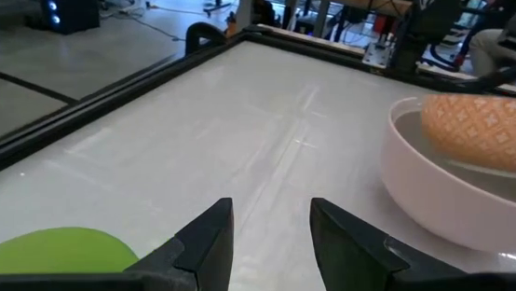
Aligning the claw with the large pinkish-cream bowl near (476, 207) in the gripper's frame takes 17.5 cm right and 6.1 cm down.
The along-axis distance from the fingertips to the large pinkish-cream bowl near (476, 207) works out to 11.5 cm.
